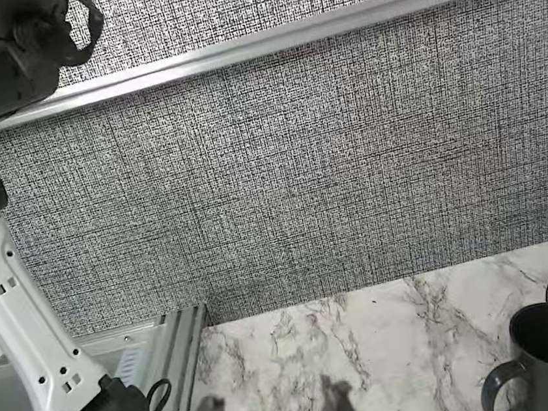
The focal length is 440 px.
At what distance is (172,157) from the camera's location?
0.683 m

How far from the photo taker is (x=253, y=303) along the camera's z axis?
0.789 m

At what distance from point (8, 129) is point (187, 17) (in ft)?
1.051

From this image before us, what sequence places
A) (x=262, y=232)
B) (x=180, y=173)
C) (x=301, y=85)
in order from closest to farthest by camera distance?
(x=301, y=85) → (x=180, y=173) → (x=262, y=232)

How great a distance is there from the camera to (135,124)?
662 mm

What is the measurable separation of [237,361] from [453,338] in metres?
0.300

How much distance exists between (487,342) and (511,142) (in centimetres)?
30.6

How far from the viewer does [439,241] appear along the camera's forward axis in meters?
0.757

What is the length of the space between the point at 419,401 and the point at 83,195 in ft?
1.826

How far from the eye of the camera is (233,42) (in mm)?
597

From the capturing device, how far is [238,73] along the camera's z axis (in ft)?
2.089

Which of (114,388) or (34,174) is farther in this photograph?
(34,174)

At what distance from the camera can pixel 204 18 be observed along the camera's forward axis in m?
0.607

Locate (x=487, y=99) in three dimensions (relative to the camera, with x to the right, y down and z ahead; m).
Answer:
(0.329, -0.154, 0.665)

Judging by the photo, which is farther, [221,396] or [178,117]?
[178,117]

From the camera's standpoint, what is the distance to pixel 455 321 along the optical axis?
0.607 m

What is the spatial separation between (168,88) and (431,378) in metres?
0.508

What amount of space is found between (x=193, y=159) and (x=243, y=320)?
0.257 metres

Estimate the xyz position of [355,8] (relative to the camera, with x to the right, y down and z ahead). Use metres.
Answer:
(0.112, -0.257, 0.589)

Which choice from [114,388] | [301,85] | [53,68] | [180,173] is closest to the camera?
[53,68]

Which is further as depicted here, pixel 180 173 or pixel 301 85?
pixel 180 173

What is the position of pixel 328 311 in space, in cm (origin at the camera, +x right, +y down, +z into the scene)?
(8.4, 15.1, 69.6)

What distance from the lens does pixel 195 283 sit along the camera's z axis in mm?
771
